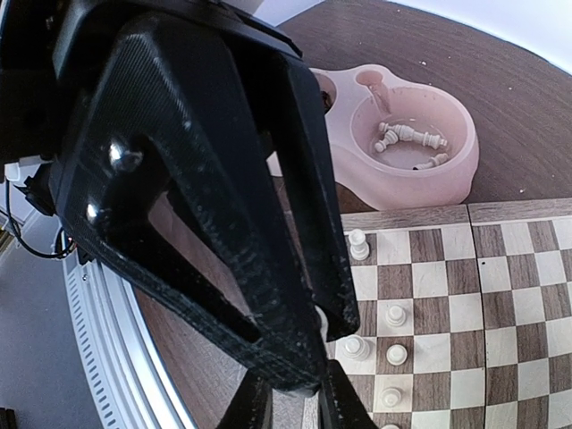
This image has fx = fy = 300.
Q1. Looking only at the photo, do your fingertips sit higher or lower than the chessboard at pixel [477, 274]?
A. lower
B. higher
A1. A

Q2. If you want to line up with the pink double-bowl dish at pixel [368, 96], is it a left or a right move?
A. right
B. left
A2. A

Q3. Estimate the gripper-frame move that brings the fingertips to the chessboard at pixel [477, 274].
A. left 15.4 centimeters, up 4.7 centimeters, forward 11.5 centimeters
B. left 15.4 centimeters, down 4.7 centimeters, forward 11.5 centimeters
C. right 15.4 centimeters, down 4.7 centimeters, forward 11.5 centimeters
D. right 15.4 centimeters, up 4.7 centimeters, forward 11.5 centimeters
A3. C

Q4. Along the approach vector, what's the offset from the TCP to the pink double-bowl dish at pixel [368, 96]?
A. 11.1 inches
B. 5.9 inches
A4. A

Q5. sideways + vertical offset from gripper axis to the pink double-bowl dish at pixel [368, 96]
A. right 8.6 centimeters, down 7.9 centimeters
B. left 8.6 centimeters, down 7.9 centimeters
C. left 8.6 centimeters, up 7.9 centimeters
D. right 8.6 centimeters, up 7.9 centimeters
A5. D

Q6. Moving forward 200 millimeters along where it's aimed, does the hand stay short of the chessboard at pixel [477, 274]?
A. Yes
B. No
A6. B

